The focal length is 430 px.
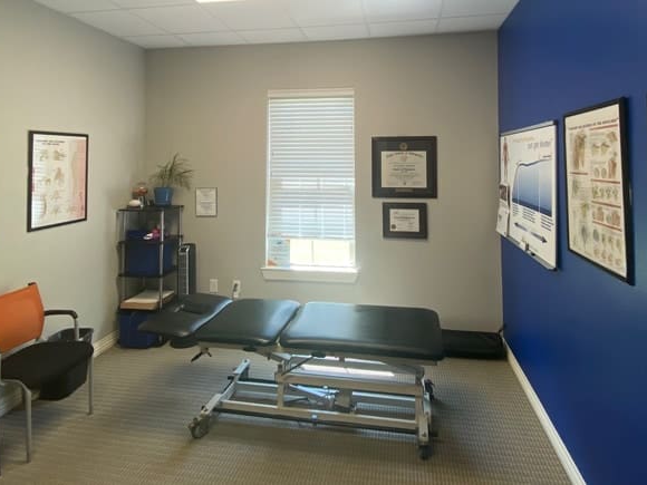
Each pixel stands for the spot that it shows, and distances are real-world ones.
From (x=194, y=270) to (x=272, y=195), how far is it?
1035 mm

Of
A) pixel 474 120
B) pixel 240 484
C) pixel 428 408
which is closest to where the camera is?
pixel 240 484

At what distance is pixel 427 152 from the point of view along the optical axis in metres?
3.68

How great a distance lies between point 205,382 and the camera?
3.20m

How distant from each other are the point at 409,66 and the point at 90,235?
9.90ft

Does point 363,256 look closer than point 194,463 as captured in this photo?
No

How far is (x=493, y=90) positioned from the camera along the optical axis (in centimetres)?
352

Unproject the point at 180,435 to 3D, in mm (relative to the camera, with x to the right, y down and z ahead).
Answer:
(-829, 1123, 2554)

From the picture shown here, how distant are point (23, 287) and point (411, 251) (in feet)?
9.52

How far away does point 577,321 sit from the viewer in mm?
1994

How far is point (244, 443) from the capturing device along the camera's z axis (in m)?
2.46

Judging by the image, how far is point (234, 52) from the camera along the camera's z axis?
13.1 feet

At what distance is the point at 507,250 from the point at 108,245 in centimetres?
338

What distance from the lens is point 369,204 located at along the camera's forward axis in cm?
384

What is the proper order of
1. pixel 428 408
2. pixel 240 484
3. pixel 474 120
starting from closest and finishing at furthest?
pixel 240 484, pixel 428 408, pixel 474 120

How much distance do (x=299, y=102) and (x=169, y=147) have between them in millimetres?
1330

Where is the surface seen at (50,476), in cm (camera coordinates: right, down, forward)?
(-136, 117, 223)

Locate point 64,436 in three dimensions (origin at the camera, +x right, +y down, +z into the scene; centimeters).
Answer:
(-149, 112, 257)

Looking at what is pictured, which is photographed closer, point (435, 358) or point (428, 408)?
point (435, 358)

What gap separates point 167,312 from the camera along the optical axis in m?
2.75

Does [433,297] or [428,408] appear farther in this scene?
[433,297]

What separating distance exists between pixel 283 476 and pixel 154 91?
141 inches

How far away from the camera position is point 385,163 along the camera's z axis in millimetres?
3767
